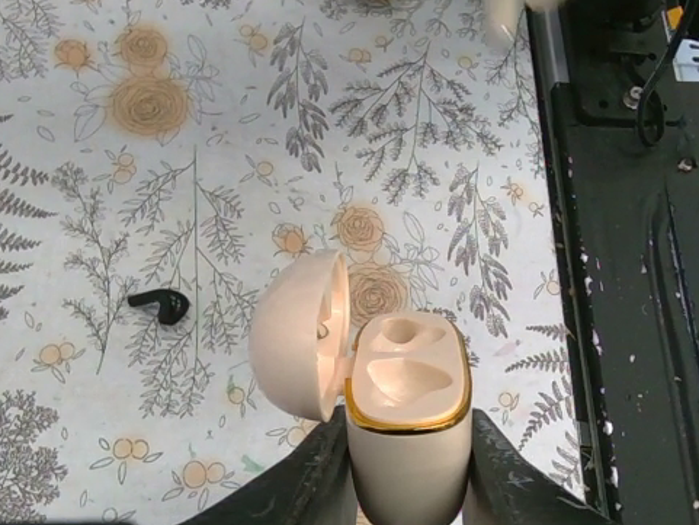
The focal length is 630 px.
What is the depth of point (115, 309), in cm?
32.0
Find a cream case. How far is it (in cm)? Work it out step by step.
Pixel: (400, 381)
Opposite edges: (283, 269), (464, 486)
Span in the image = sqrt((464 - 283)^2 + (486 - 269)^2) = 283 px
Real span: about 5.3 cm
Distance = focal length * real span / span in the image = 630 * 5.3 / 283 = 11.8 cm
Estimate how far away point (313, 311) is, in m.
0.110
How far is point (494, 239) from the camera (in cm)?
36.3
